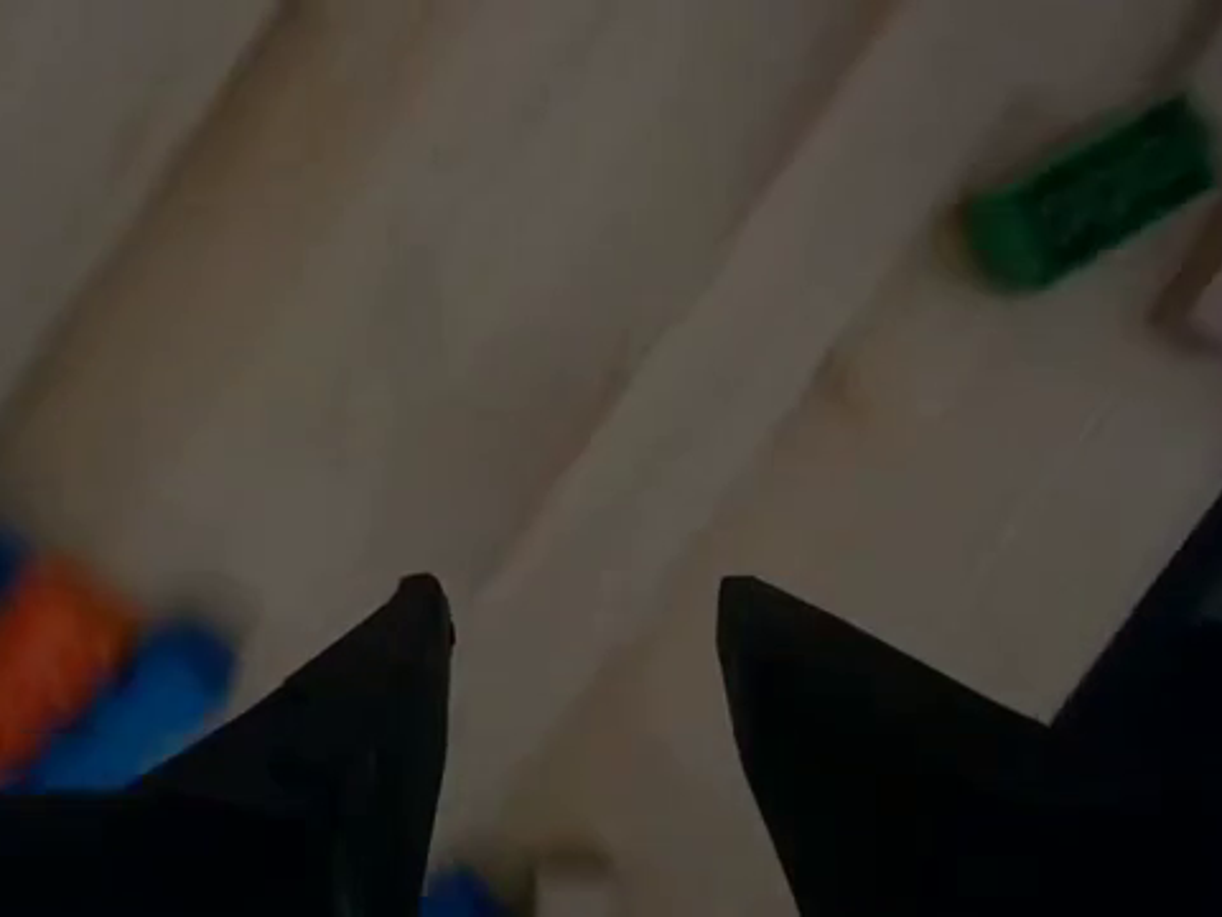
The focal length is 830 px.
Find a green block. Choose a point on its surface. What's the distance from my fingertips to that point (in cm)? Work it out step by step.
Where the fingertips would meet: pixel (591, 610), depth ≈ 11.0 cm
Green block: pixel (1095, 187), depth ≈ 23.6 cm
Forward = object depth - fingertip depth = 23.6 - 11.0 = 12.6 cm
Right of the fingertips ≈ 15.8 cm
Down from the fingertips ≈ -10.0 cm
Total distance = √(forward² + right² + down²) = √(12.6² + 15.8² + (-10.0)²) = 22.5 cm
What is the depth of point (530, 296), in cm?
23.8
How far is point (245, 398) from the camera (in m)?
0.230
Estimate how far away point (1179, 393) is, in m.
0.277
